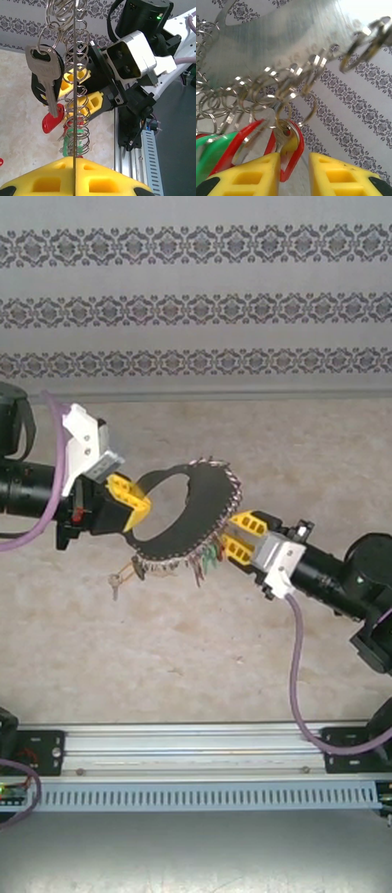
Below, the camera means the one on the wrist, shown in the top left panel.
(1) The point at (x=23, y=116) is how far from the camera? Tell me briefly.
Solution: Looks like 22.2 inches.
(2) Given the point at (x=169, y=80) and the point at (x=109, y=68), return the one closer to the camera. Tell me briefly.
Solution: Should be the point at (x=109, y=68).
(3) Say whether the point at (x=57, y=57) is located less than 11 inches from the camera that shot this. Write 1 for yes and 0 for no.
Solution: 1
(4) distance from the point at (x=47, y=157) to the point at (x=145, y=13)? Answer in a sentence.
Solution: I'd say 16.5 inches.
